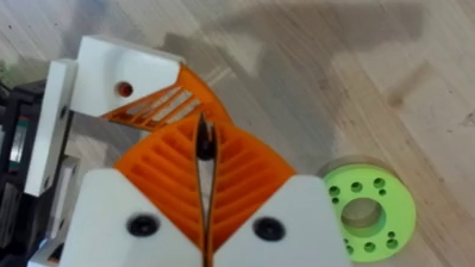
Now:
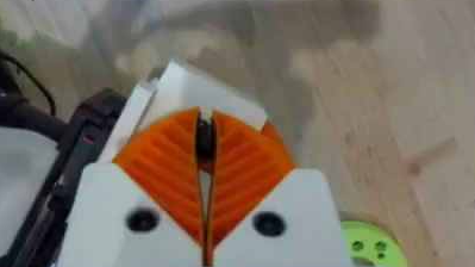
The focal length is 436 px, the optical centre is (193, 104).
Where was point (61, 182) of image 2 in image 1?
[12, 159]
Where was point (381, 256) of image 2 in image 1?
[383, 193]
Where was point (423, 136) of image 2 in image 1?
[395, 66]
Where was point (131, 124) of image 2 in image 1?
[56, 97]
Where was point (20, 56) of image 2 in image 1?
[10, 79]
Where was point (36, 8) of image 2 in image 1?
[15, 35]
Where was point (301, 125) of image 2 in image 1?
[274, 83]
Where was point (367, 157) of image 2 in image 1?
[346, 100]
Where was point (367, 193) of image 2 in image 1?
[355, 135]
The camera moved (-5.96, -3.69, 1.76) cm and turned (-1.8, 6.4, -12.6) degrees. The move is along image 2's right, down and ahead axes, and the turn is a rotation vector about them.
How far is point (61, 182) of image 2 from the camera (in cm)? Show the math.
Match in image 1: (12, 159)
Lens distortion: small
Corrected for the turn = (12, 159) rotated by (1.8, -6.4, 12.6) degrees = (-54, 99)
Parallax in x = -54 − 61 = -115 px
Pixels from centre = -54 − 193 = -247 px
Depth = (focal length × move right − pixels from centre × move ahead) / parallax = (436 × (-5.96) − (-247) × 1.76) / (-115) = (-2598.56 − (-434.72)) / (-115) = -2163.84 / (-115) = 18.8 cm
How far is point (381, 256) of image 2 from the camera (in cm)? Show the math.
Match in image 1: (383, 193)
Lens distortion: small
Corrected for the turn = (383, 193) rotated by (1.8, -6.4, 12.6) degrees = (306, 208)
Parallax in x = 306 − 381 = -75 px
Pixels from centre = 306 − 193 = 113 px
Depth = (focal length × move right − pixels from centre × move ahead) / parallax = (436 × (-5.96) − 113 × 1.76) / (-75) = (-2598.56 − 198.88) / (-75) = -2797.44 / (-75) = 37.3 cm
